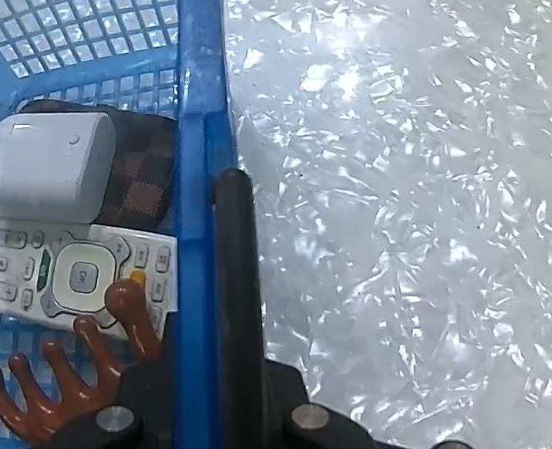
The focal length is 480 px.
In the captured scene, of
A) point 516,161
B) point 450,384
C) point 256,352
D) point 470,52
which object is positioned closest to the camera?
point 256,352

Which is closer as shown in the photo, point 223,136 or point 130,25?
point 223,136

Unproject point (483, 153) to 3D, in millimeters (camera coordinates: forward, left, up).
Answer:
(237, -113, 37)

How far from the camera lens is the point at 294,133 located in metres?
0.248

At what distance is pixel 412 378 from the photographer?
0.654ft

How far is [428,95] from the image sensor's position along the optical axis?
0.253 metres

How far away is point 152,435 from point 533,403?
0.191 m

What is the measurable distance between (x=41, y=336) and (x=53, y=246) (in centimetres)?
5.1

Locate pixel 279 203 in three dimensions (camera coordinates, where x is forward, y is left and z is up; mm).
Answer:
(234, -2, 10)

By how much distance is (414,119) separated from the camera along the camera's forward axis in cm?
24.7

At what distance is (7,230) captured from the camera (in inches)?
7.42

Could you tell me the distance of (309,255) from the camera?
22.4 cm

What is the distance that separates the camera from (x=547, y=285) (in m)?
0.209

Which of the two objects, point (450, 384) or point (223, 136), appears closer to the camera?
point (223, 136)

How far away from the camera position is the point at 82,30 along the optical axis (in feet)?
0.766

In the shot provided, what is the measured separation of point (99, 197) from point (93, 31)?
0.113 m

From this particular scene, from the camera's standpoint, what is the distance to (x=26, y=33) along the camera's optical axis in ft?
0.742

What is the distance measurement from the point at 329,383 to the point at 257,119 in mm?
142

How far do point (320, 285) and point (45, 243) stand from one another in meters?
0.125

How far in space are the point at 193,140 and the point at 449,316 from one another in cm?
16.7

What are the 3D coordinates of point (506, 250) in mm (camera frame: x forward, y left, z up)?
(217, -117, -14)

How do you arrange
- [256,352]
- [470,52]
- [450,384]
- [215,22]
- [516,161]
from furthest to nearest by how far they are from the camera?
[470,52] → [516,161] → [450,384] → [215,22] → [256,352]
